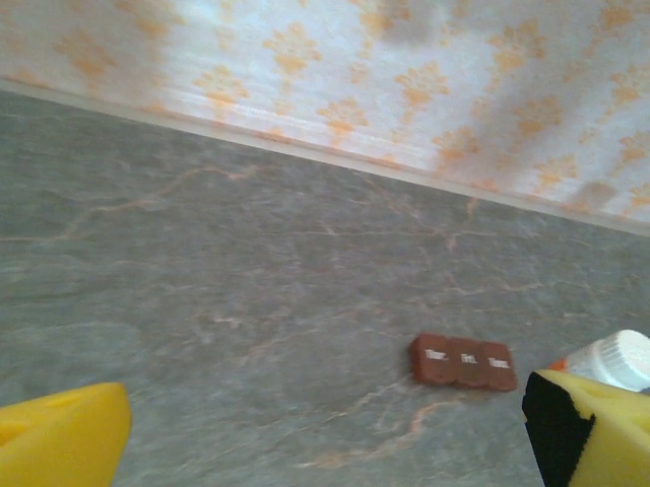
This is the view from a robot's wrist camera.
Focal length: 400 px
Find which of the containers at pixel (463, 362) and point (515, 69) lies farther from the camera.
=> point (515, 69)
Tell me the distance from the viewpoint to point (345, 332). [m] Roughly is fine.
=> 0.34 m or so.
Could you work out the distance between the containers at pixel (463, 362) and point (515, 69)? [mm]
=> About 305 mm.
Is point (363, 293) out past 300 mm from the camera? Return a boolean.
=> true
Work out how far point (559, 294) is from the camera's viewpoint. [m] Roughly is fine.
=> Roughly 0.43 m.
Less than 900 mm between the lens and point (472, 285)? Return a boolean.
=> true
